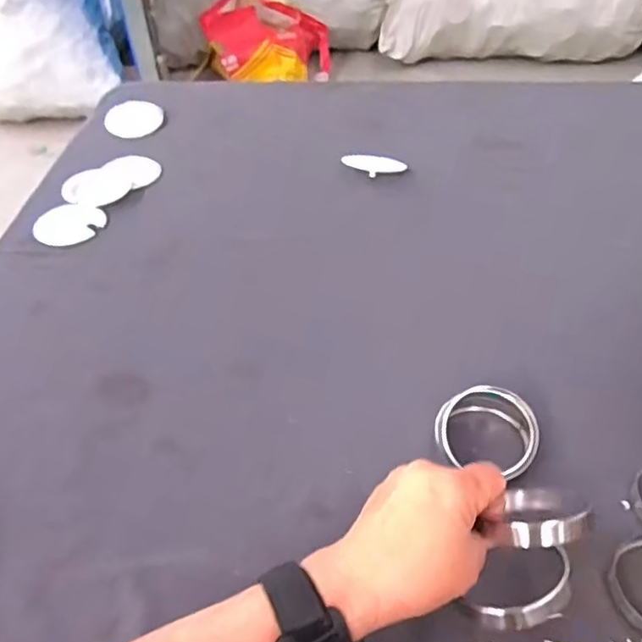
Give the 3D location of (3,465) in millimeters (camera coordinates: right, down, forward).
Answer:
(-245, 113, 450)

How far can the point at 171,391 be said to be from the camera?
1.592 feet

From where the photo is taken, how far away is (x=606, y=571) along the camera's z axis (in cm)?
36.5

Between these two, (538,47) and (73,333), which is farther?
(538,47)

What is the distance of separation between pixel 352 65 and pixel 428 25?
31.0 cm

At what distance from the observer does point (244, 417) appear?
1.553 ft

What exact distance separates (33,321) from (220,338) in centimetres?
16.5

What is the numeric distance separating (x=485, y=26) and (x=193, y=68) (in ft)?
3.372

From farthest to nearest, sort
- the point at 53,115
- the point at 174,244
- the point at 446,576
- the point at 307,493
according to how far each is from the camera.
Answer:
the point at 53,115
the point at 174,244
the point at 307,493
the point at 446,576

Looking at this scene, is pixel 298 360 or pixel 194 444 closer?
pixel 194 444

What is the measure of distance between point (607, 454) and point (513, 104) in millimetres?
553

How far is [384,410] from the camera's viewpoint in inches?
19.50

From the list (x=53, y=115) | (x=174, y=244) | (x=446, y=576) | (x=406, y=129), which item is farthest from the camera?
(x=53, y=115)

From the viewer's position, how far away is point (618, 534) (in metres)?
0.387

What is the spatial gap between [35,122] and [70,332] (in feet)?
5.510

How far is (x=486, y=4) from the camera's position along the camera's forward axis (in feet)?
6.753

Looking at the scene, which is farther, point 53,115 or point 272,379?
point 53,115

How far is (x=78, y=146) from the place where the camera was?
32.11 inches

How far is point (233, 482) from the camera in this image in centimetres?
43.5

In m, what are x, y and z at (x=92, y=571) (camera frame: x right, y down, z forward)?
(-0.155, 0.171, 0.387)

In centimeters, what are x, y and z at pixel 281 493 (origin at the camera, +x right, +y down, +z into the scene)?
(-2.9, 13.0, 43.1)

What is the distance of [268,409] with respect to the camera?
481 millimetres

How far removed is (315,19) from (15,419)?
2.074 metres
